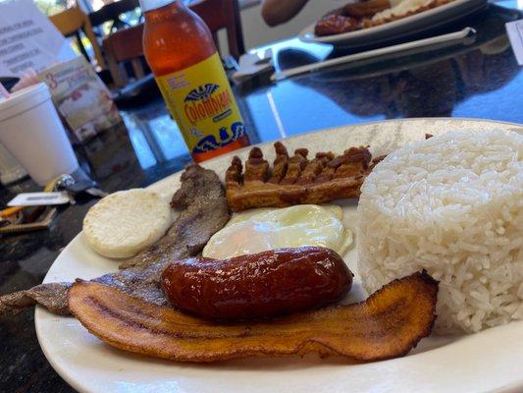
### Before I pick it up, is the yellow bottle label wider than 2 inches? Write 1 for yes and 0 for no.
1

### Grasp planning: width of the grilled sausage? I need it in inches.
1.3 inches

### Need to know how long the grilled sausage is before moving on. I need it in inches.
4.0 inches

### Length of the fried plantain slice? I need it in inches.
7.1 inches

